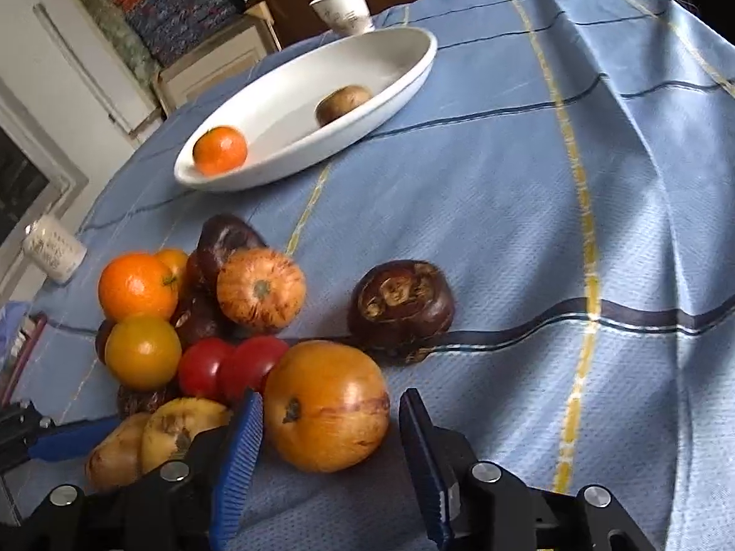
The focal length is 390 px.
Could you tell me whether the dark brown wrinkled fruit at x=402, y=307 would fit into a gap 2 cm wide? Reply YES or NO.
NO
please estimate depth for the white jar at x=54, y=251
39.5 cm
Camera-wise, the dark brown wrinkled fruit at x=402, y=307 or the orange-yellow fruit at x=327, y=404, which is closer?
the orange-yellow fruit
